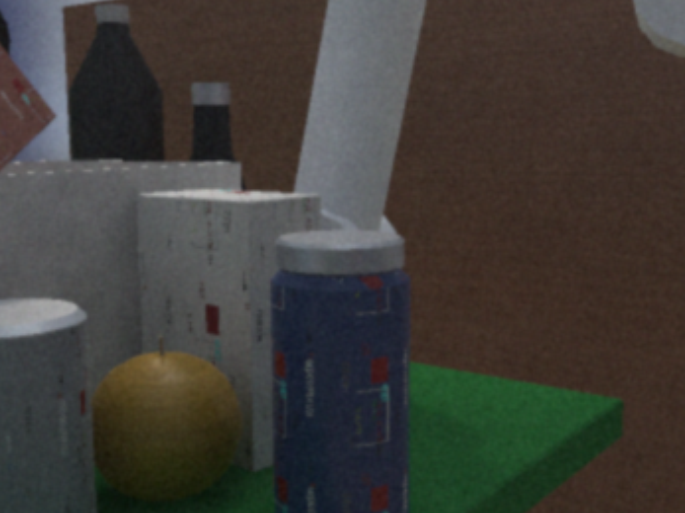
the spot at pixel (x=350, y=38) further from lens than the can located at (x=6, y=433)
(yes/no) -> yes
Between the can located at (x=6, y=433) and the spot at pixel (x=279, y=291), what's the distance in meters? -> approximately 0.133 m
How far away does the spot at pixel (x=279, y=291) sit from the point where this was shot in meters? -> approximately 0.400 m
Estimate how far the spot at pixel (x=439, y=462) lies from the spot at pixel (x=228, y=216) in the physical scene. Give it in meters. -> approximately 0.188 m
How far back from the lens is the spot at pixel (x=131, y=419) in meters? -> approximately 0.424 m
